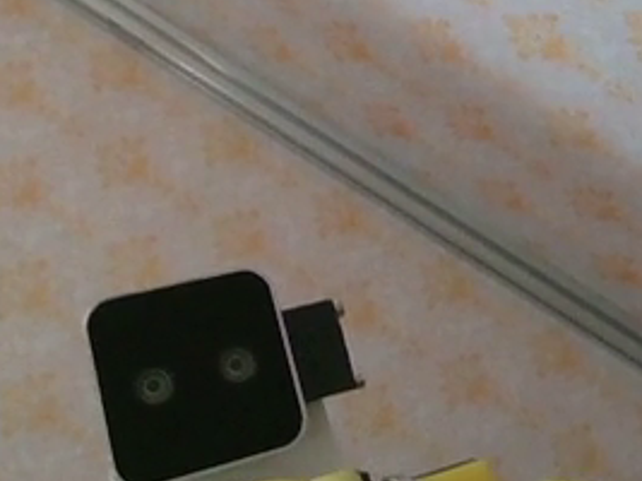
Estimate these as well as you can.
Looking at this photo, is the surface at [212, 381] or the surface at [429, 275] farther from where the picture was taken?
the surface at [429, 275]

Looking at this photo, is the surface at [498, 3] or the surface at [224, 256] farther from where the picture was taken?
the surface at [224, 256]

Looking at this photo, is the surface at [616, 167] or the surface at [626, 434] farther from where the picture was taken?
the surface at [626, 434]

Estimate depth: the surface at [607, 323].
88.3 cm

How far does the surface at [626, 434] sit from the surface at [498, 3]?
46.3 cm

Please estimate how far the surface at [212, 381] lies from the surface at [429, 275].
69.1 cm

